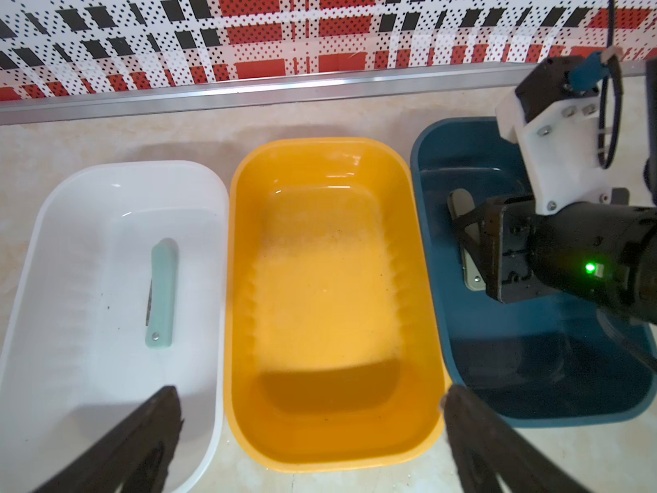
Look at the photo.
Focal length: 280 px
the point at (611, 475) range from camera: 260 mm.
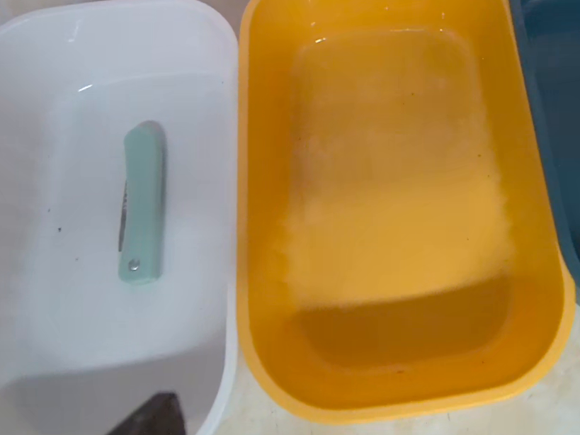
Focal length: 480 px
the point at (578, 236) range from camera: 269 mm.
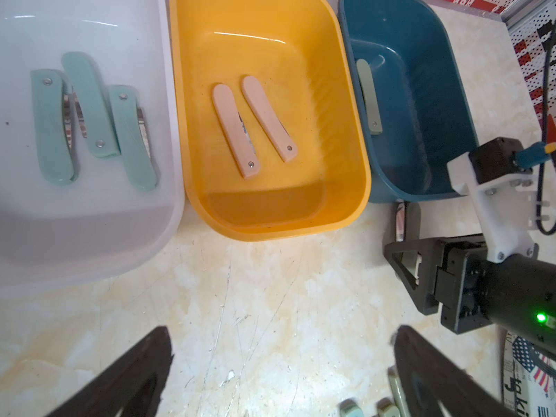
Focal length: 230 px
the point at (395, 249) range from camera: 260 mm.
